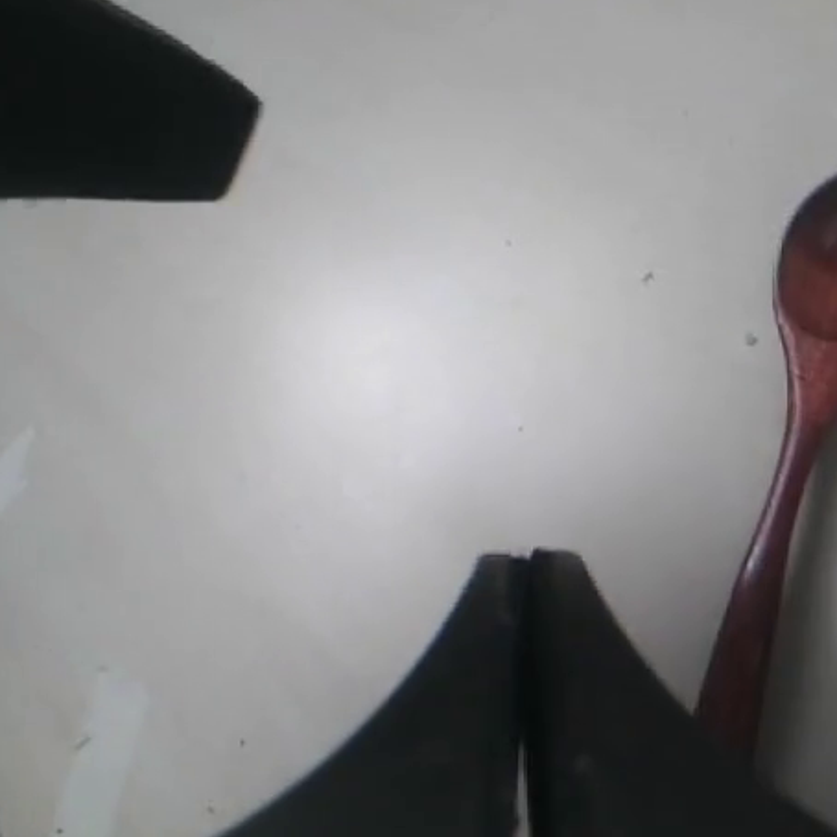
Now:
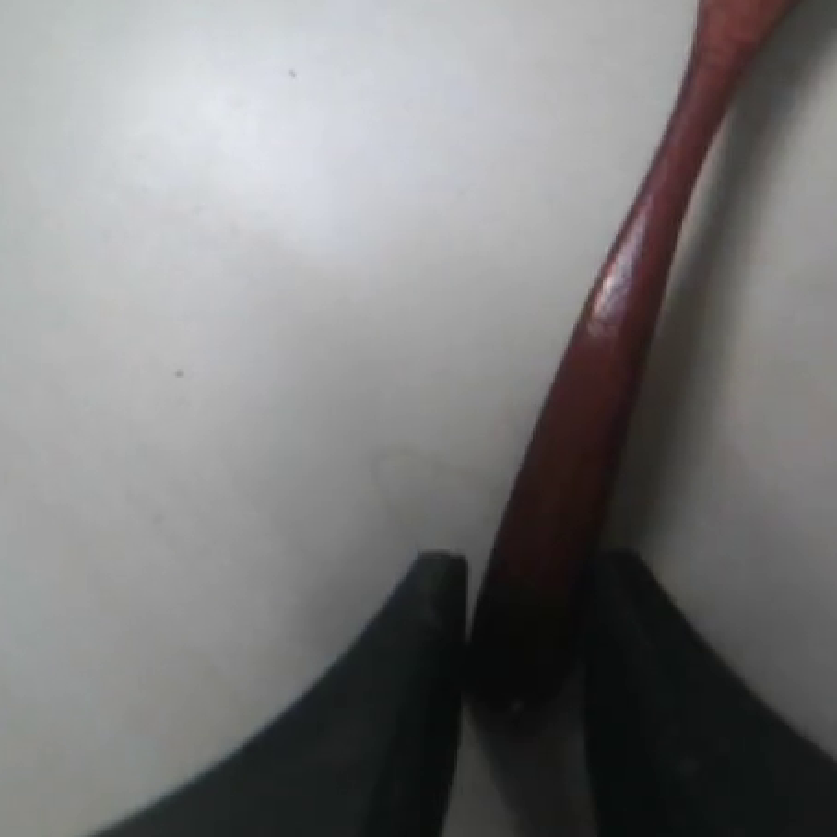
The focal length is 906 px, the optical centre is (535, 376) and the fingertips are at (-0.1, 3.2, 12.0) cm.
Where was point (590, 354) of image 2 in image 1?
[742, 609]
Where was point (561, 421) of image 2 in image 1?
[727, 652]
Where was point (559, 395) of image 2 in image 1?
[725, 634]
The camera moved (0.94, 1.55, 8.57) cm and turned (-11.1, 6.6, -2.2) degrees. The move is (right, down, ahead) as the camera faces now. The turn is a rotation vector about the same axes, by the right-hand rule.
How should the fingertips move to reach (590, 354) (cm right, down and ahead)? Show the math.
Same point in image 1: (742, 609)
Lens distortion: small
Without the rotation = (742, 609) rotated by (11.1, -6.6, 2.2) degrees = (624, 431)
Shift in y = 431 - 354 = 77 px
Pixels from centre = 431 - 376 = 55 px
Depth = (focal length × move down - pixels from centre × move ahead) / shift = (906 × 1.55 - 55 × 8.57) / 77 = (1404.3 - 471.35) / 77 = 932.95 / 77 = 12.1 cm
Right of the camera = (x - centre x) × depth / focal length = (590 - 535) × 12.1 / 906 = 0.7 cm
Down from the camera = (y - centre y) × depth / focal length = (354 - 376) × 12.1 / 906 = -0.3 cm
Offset = (right, down, depth) - fingertips = (0.7, -0.3, 12.1) - (-0.1, 3.2, 12.0) = (0.8, -3.5, 0.1) cm
Between the fingers? no
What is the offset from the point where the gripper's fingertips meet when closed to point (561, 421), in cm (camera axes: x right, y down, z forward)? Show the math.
Same point in image 1: (727, 652)
Lens distortion: small
Without the rotation = (727, 652) rotated by (11.1, -6.6, 2.2) degrees = (608, 470)
Shift in y = 470 - 421 = 49 px
Pixels from centre = 470 - 376 = 94 px
Depth = (focal length × move down - pixels from centre × move ahead) / shift = (906 × 1.55 - 94 × 8.57) / 49 = (1404.3 - 805.58) / 49 = 598.72 / 49 = 12.2 cm
Right of the camera = (x - centre x) × depth / focal length = (561 - 535) × 12.2 / 906 = 0.4 cm
Down from the camera = (y - centre y) × depth / focal length = (421 - 376) × 12.2 / 906 = 0.6 cm
Offset = (right, down, depth) - fingertips = (0.4, 0.6, 12.2) - (-0.1, 3.2, 12.0) = (0.5, -2.6, 0.2) cm
Between the fingers? no
